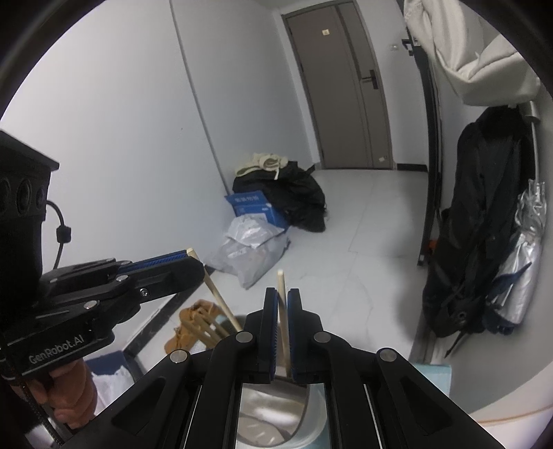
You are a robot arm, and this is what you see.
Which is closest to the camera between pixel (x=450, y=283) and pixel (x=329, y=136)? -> Pixel (x=450, y=283).
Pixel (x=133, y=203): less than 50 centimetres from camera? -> No.
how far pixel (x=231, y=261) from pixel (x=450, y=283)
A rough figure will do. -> 100 centimetres.
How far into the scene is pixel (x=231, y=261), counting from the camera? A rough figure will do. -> 111 centimetres.
